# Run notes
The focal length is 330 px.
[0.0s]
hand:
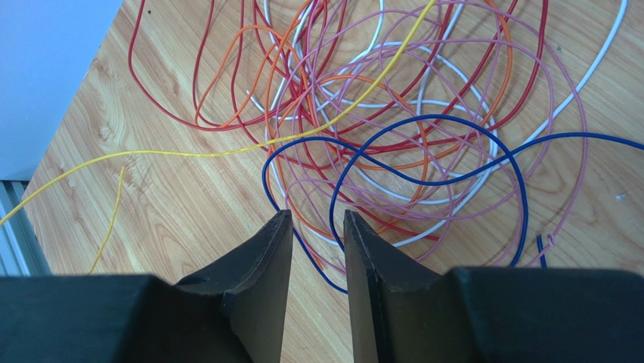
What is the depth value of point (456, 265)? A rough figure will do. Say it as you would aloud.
Sixteen centimetres
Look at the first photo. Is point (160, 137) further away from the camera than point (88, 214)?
No
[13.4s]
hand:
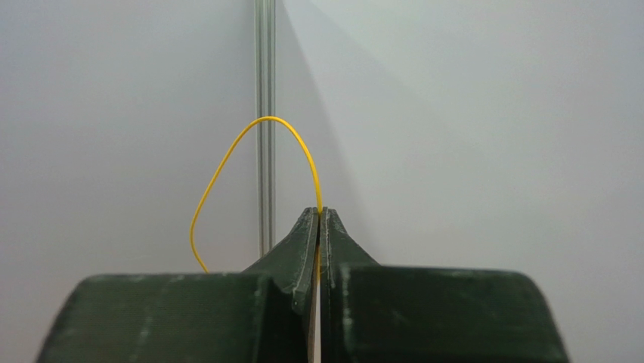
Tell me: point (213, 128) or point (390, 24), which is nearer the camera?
Point (390, 24)
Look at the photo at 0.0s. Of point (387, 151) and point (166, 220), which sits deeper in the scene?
Point (166, 220)
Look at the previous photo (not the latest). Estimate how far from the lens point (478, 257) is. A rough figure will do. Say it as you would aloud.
Sixteen centimetres
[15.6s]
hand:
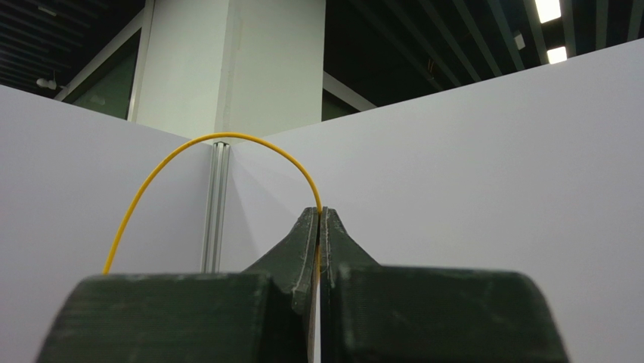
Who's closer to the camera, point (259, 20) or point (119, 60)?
Point (259, 20)
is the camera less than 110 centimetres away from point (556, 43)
No
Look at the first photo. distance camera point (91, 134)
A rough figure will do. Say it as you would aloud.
Thirty-one centimetres
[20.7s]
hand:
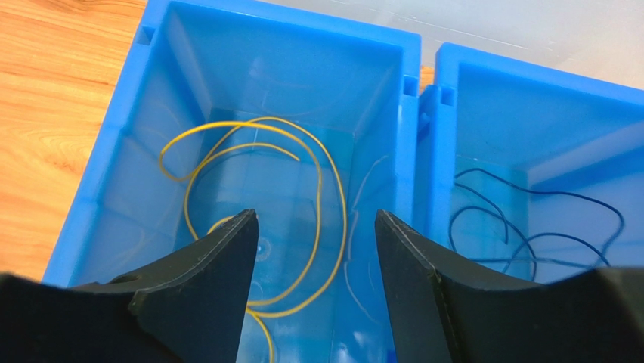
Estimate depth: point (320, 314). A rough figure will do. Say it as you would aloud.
Twenty-four centimetres
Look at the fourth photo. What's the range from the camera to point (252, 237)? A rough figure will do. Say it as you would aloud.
Fourteen centimetres
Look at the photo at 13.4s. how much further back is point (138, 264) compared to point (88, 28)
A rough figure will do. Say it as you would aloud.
Twelve centimetres
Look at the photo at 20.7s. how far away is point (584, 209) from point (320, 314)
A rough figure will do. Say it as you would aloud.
Twenty centimetres
